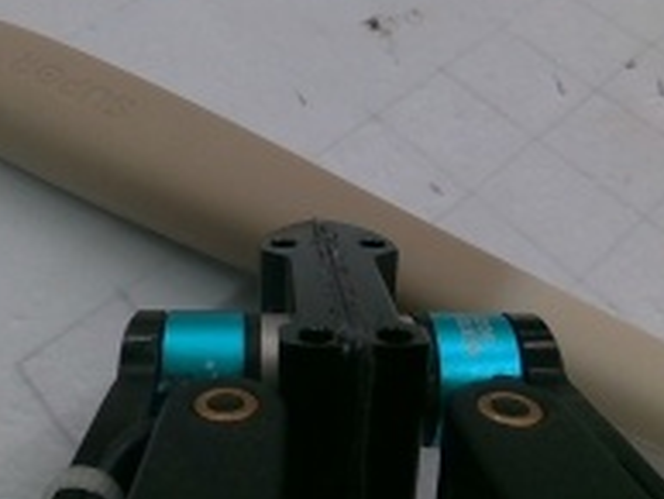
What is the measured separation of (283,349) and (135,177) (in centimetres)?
5.1

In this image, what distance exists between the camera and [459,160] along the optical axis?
142mm

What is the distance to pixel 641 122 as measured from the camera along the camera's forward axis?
5.99 inches

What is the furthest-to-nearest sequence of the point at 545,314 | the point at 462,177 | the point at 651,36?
the point at 651,36 > the point at 462,177 > the point at 545,314

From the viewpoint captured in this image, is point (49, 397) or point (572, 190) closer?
point (49, 397)

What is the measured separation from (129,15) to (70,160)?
51mm

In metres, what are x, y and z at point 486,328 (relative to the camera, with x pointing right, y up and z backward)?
(0.017, -0.009, -0.084)

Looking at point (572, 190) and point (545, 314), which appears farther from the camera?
point (572, 190)

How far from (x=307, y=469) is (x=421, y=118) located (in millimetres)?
88

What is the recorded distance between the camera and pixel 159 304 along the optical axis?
113 mm

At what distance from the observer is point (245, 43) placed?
0.155m

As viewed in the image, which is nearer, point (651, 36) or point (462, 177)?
point (462, 177)

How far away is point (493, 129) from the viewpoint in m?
0.147

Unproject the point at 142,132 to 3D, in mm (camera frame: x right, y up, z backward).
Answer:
(-31, 19, -118)

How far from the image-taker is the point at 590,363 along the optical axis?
0.094 meters

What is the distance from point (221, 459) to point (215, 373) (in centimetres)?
1.9

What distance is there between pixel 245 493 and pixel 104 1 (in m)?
0.131

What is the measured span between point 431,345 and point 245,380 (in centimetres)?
2.1

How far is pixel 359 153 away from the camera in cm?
14.1

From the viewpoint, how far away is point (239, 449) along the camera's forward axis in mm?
63

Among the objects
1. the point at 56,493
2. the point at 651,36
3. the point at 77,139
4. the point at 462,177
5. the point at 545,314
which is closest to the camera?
the point at 56,493

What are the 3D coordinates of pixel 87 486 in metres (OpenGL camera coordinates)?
(-0.022, -0.021, -0.064)

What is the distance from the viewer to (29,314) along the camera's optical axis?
0.115 meters
